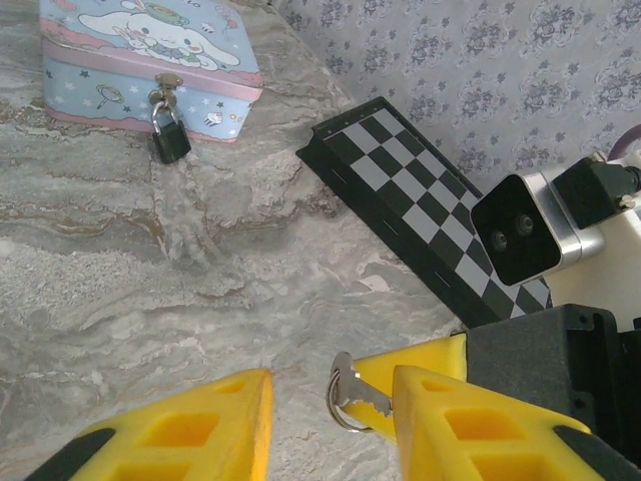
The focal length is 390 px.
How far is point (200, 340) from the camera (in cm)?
28.5
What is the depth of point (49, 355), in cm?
23.4
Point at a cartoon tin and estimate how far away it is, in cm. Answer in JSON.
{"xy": [149, 60], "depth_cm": 31.1}
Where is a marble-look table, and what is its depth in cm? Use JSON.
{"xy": [149, 262], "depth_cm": 29.8}
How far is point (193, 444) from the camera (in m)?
0.074
